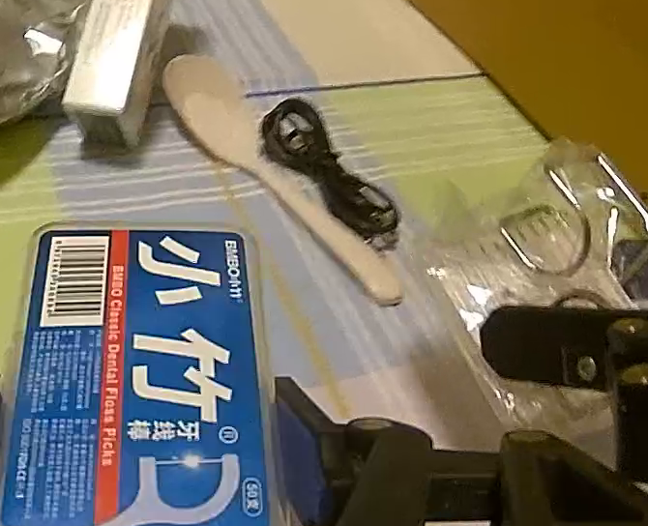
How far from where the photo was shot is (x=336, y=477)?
0.105m

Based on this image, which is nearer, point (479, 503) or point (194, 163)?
point (479, 503)

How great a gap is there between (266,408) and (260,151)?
0.205 metres

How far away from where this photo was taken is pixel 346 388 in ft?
0.775

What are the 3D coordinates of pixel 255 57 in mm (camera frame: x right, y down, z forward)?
(-35, -111, 382)

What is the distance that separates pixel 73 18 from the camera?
0.314 meters

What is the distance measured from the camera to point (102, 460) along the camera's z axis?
12.0 centimetres

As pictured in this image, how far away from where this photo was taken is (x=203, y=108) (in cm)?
32.5

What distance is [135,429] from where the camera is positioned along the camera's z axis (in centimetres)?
12.5

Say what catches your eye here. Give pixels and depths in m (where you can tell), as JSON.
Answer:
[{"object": "white spoon", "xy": [244, 140], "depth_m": 0.326}, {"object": "package", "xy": [534, 237], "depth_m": 0.204}, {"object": "black cable", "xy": [321, 160]}, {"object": "long white box", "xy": [128, 14], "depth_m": 0.287}, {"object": "blue dental floss pick box", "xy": [137, 372], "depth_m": 0.134}]

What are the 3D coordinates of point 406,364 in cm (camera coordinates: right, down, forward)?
(2.9, 3.5, 24.9)

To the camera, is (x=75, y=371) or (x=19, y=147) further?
(x=19, y=147)

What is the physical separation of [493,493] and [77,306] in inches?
3.55

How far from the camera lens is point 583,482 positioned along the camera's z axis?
0.298ft

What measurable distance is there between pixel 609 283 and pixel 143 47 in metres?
0.209

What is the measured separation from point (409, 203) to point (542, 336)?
0.160 m

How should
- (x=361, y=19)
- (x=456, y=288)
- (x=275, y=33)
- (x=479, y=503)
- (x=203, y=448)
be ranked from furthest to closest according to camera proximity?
(x=361, y=19) → (x=275, y=33) → (x=456, y=288) → (x=203, y=448) → (x=479, y=503)

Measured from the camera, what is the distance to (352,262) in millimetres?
273
